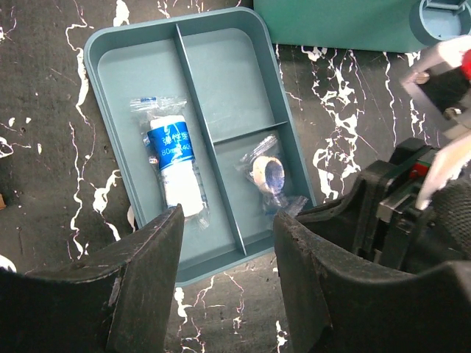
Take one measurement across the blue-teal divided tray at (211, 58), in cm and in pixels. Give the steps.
Real span ≈ 21.3 cm
Edges: (167, 20), (246, 260)
Span in pixels = √((246 − 167)² + (260 − 20)²) = 253 px
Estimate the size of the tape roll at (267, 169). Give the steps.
Real span ≈ 3.1 cm
Edges: (268, 157), (268, 192)
Span in pixels = 192 − 157 = 35 px
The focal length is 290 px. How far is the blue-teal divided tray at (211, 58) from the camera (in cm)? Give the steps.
Depth = focal length × real span ÷ span in pixels = 290 × 21.3 ÷ 253 = 24.4 cm
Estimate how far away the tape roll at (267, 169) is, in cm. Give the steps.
Depth = focal length × real span ÷ span in pixels = 290 × 3.1 ÷ 35 = 25.7 cm
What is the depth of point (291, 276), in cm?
10.4
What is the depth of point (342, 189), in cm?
30.9
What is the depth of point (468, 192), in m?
0.127
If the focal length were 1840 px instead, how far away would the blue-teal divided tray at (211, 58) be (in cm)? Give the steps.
Depth = focal length × real span ÷ span in pixels = 1840 × 21.3 ÷ 253 = 154.9 cm
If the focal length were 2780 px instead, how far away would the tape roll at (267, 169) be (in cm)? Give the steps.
Depth = focal length × real span ÷ span in pixels = 2780 × 3.1 ÷ 35 = 246.2 cm
